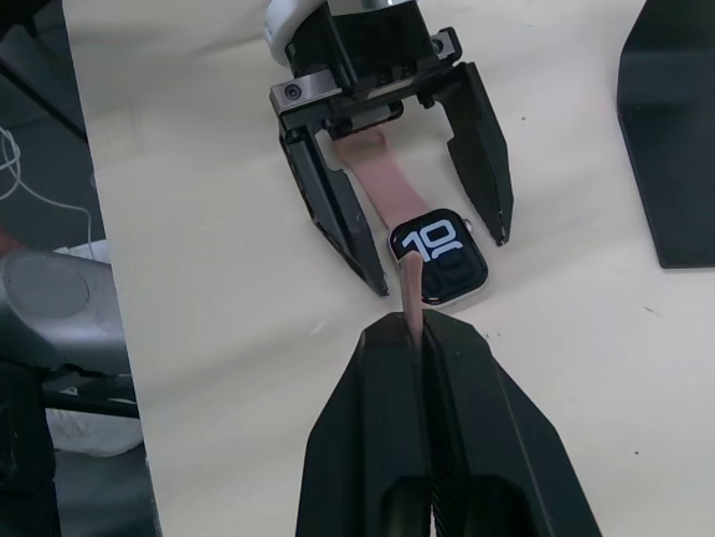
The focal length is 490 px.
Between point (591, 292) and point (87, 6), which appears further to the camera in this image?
point (87, 6)

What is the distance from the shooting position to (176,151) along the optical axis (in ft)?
0.86

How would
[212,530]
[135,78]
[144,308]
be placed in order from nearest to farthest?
[212,530] < [144,308] < [135,78]

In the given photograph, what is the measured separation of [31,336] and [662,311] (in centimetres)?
38.0

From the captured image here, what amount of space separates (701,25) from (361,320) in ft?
0.68

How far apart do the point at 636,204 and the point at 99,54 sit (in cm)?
31.4

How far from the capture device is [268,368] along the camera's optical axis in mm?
203

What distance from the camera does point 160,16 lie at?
313 millimetres

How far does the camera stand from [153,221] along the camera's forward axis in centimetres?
24.1

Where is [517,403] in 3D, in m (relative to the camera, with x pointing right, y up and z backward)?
(0.023, -0.019, -0.069)

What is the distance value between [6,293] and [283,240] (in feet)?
0.72

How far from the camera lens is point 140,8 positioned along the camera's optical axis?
31.8 cm

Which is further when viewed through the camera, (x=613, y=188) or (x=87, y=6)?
(x=87, y=6)

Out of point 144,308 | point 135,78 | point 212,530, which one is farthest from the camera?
point 135,78

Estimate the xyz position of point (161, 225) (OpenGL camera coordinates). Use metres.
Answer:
(-0.095, 0.021, -0.240)

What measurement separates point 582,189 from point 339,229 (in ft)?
0.41

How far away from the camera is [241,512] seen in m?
0.18

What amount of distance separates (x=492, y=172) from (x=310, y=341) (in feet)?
0.34

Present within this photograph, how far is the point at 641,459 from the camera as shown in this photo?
7.03 inches

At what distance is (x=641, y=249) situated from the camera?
0.22 m

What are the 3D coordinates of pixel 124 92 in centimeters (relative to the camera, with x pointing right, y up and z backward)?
(-13.4, 10.1, -28.2)

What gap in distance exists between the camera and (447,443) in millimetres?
64

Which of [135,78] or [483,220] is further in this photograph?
[135,78]
